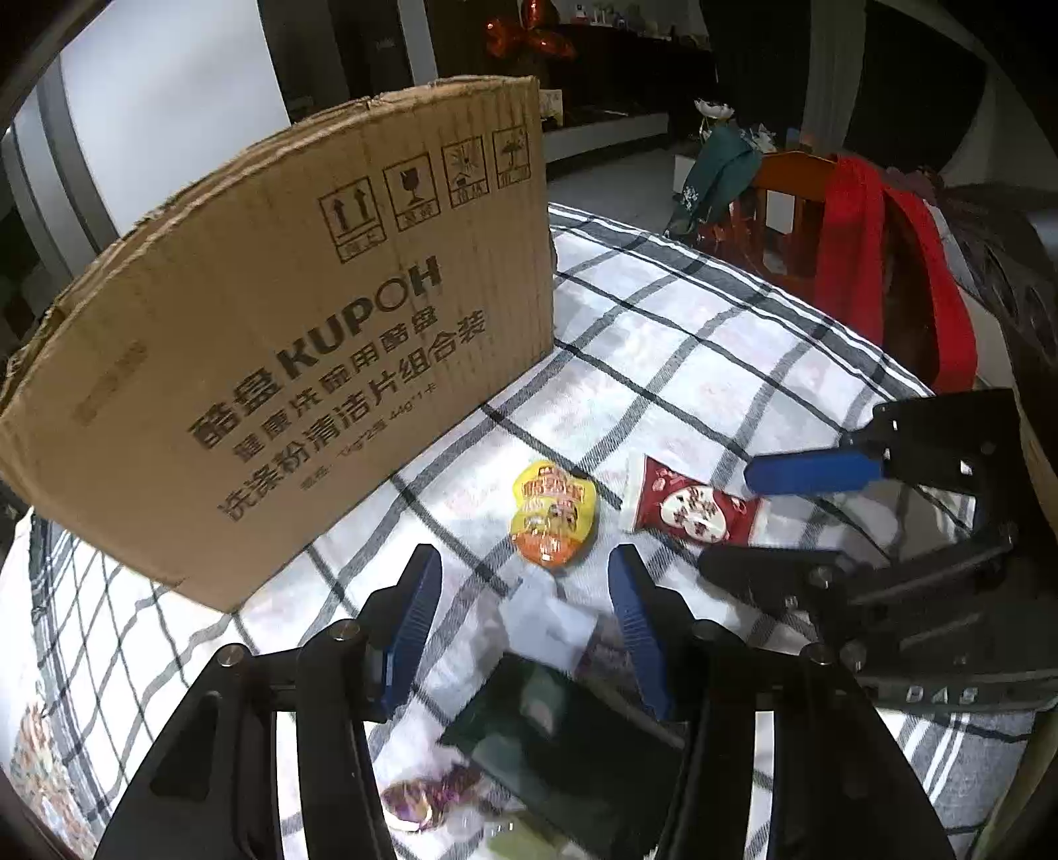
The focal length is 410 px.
Which is nearest the camera out of the dark green packet at [569, 735] and the yellow snack pouch at [553, 516]? The dark green packet.
Work out which of the brown cardboard box at [285, 331] and the red packet at [688, 510] is closer to the camera. The brown cardboard box.
Planning a pinch grasp: is the yellow snack pouch at [553, 516] narrower than the 2 centimetres finger gap? No.
Find the distance between the wooden chair at [794, 199] and the camera. About 35.9 centimetres.
How far from the wooden chair at [794, 199] is the red packet at [688, 510]? About 49.1 centimetres.
